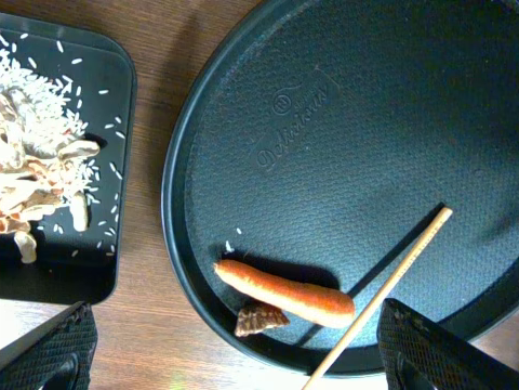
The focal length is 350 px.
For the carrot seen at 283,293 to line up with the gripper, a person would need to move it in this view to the left.
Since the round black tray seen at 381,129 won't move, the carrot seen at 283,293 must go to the right in the image to meet it.
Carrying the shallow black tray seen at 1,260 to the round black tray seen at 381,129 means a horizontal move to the right in the frame.
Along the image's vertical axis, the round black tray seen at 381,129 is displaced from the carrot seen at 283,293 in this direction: up.
